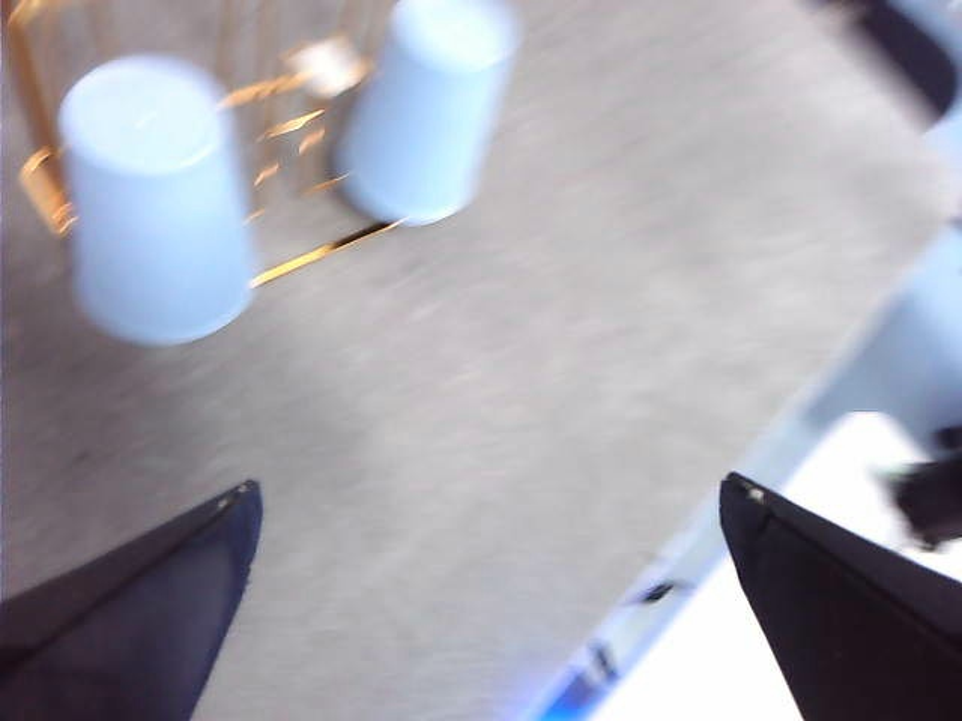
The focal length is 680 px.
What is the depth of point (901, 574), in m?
0.091
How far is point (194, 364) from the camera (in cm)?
39.2
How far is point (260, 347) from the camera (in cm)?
40.9
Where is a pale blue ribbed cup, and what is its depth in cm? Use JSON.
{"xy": [161, 236], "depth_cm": 29.2}
